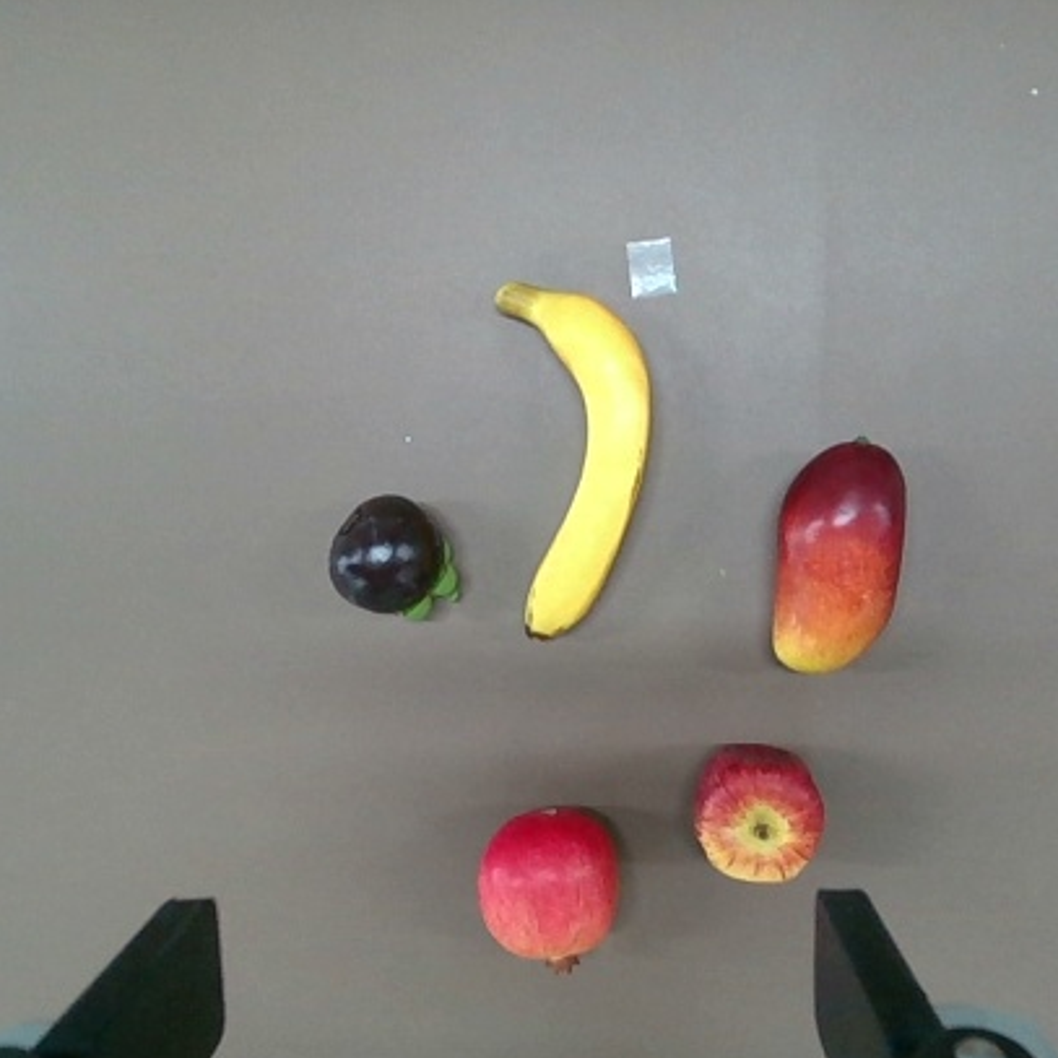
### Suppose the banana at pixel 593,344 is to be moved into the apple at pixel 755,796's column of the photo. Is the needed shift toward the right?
yes

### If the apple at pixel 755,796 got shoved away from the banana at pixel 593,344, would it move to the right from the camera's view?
yes

